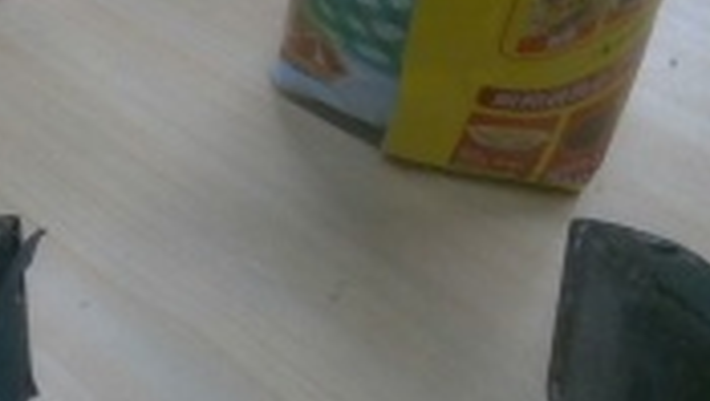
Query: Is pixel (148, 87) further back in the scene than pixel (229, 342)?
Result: Yes.
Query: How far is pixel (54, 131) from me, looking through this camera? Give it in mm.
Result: 197 mm.
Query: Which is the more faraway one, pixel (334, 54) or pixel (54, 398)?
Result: Pixel (334, 54).
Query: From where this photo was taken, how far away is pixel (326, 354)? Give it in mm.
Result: 171 mm.
